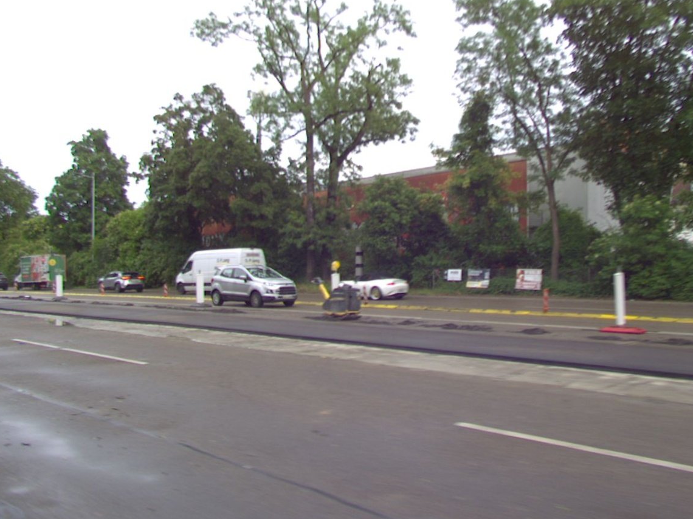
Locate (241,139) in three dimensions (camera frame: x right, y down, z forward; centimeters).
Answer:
(-557, -622, 3271)

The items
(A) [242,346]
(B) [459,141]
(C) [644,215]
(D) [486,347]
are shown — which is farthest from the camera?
(B) [459,141]

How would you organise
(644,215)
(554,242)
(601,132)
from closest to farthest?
1. (644,215)
2. (601,132)
3. (554,242)

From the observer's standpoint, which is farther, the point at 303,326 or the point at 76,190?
the point at 76,190

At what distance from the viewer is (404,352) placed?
10914 millimetres

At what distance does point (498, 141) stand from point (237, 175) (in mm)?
16923

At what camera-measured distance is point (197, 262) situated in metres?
36.0

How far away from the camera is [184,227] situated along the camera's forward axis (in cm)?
4157

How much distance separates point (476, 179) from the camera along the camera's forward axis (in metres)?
26.4

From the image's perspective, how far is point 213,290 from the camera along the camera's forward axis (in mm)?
24592

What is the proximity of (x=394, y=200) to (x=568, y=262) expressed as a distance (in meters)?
8.70

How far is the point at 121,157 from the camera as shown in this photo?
192 ft

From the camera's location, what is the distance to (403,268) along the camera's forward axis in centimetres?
3153

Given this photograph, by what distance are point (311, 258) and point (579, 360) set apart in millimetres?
27082

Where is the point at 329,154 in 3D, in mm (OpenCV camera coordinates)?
(-973, -6198, 36986)

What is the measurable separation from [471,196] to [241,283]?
11.8m

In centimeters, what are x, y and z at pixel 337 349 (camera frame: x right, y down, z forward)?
(-17, 166, 1155)

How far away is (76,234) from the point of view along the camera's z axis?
56357mm

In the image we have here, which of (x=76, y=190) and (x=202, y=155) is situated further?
(x=76, y=190)

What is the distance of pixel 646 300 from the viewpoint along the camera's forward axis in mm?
21856

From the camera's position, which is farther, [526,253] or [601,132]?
[526,253]

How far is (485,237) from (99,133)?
4526 cm

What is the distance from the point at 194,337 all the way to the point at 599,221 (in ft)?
86.3
